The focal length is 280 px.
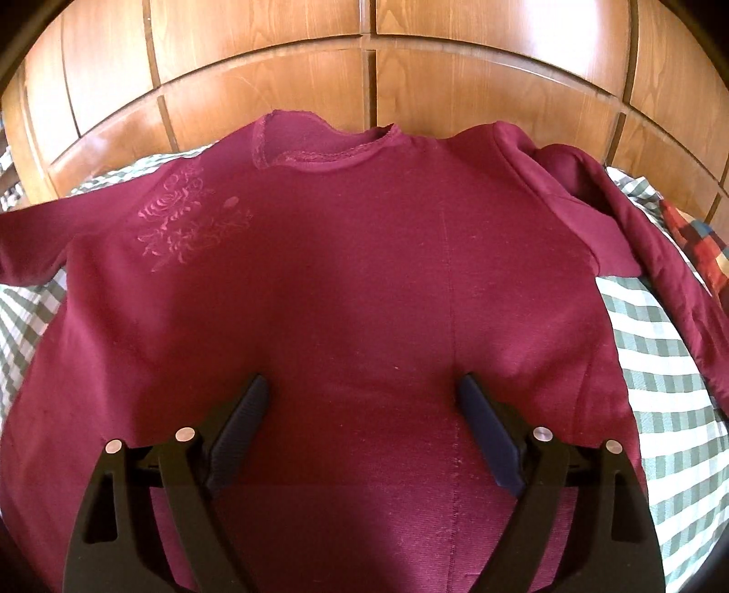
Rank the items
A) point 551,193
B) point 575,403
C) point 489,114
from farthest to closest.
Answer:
point 489,114, point 551,193, point 575,403

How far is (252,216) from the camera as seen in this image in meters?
0.189

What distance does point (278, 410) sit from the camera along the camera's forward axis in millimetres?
105

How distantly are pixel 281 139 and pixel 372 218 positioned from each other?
0.171m

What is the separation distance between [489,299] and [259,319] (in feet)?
0.382

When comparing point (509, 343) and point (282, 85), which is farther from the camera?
point (282, 85)

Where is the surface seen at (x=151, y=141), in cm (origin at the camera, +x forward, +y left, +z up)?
(38.6, 44.3, 34.1)

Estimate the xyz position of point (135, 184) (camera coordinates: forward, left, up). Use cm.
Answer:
(23.2, 27.6, 14.5)

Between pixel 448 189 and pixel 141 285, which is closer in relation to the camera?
pixel 141 285

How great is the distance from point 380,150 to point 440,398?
0.232m

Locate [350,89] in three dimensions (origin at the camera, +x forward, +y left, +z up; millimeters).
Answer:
(308, 20, 300)

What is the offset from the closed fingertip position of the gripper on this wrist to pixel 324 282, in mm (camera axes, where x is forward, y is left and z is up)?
(16, 22, 49)

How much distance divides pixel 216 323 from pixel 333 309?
0.063m

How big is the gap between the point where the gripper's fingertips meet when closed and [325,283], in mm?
55

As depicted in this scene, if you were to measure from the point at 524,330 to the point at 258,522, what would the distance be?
14.3 centimetres

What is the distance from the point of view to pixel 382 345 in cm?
12.1

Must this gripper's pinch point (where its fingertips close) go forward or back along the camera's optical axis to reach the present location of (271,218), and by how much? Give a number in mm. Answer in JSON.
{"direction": "forward", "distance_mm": 56}

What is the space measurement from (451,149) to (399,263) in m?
0.169

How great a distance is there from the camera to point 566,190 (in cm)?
17.8

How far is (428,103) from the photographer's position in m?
0.305

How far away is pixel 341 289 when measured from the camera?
142mm

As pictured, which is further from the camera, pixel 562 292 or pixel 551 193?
pixel 551 193

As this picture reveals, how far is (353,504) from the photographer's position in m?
0.081

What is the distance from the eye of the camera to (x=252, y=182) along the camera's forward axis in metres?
0.221

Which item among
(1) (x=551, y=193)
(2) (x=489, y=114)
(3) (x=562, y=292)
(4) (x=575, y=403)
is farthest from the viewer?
(2) (x=489, y=114)

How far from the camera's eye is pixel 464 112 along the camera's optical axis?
303 mm

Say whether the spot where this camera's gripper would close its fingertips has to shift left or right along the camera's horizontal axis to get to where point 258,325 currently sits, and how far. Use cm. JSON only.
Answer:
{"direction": "left", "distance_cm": 5.3}
